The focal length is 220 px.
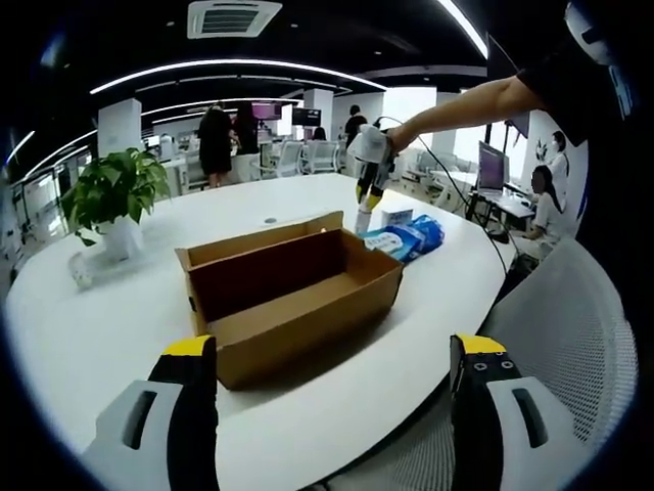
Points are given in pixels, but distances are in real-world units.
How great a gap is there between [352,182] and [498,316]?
1012mm

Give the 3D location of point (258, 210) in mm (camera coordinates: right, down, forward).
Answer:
(-272, -119, 724)

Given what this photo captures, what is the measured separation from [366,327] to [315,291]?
0.384 ft

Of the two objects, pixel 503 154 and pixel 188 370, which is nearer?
pixel 188 370

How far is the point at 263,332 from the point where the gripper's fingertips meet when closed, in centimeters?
10.3

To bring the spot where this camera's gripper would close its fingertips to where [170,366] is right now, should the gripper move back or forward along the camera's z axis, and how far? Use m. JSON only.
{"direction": "back", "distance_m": 0.063}

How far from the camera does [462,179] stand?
2.030 metres

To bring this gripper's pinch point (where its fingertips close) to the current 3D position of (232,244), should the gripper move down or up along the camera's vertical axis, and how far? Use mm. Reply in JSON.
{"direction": "up", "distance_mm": 48}

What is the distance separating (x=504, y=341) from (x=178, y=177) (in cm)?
346.2

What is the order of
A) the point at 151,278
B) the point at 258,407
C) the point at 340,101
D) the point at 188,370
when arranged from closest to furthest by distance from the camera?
1. the point at 188,370
2. the point at 258,407
3. the point at 151,278
4. the point at 340,101

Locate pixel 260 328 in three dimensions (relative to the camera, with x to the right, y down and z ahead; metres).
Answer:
(-0.113, 0.128, 0.295)

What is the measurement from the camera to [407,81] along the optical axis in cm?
428.9

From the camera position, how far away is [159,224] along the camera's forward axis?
23.12 inches

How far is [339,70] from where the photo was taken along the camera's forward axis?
402.6 centimetres

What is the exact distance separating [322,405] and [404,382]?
4.32 inches

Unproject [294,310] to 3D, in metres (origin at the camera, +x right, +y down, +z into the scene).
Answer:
(-0.065, 0.108, 0.336)

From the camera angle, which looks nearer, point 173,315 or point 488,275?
point 173,315

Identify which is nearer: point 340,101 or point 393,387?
point 393,387

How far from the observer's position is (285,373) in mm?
236

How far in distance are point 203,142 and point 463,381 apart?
2.984 metres

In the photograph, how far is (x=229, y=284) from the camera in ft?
1.000

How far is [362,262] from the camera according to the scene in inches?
15.27

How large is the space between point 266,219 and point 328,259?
0.334 m

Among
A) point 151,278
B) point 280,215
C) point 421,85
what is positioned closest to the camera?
point 151,278

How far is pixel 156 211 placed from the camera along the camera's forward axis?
70.9cm

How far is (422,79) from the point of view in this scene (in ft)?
12.842

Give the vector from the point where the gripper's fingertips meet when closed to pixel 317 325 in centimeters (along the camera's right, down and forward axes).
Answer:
(-1.8, 4.5, 11.5)
